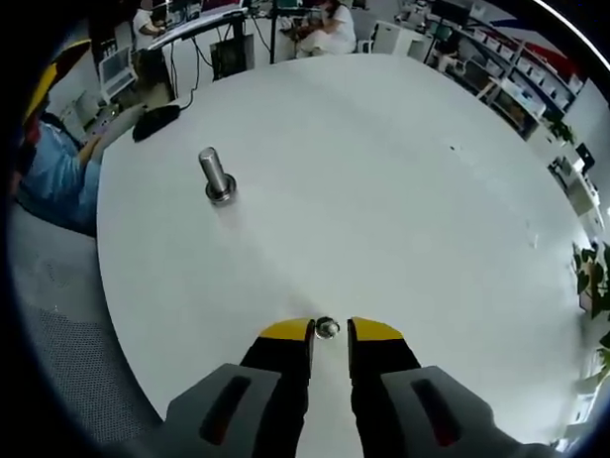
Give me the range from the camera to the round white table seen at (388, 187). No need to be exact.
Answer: 0.24 metres.
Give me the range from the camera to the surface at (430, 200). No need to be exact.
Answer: 0.24 metres.
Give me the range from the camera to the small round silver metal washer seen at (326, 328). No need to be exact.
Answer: 0.16 metres.
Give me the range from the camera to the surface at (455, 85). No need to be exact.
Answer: 0.53 metres.
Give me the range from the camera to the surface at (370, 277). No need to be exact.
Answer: 0.19 metres.
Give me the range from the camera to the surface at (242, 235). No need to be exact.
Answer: 0.21 metres.
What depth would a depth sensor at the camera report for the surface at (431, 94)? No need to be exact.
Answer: 0.42 metres.
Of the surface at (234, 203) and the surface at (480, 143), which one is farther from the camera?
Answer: The surface at (480, 143).
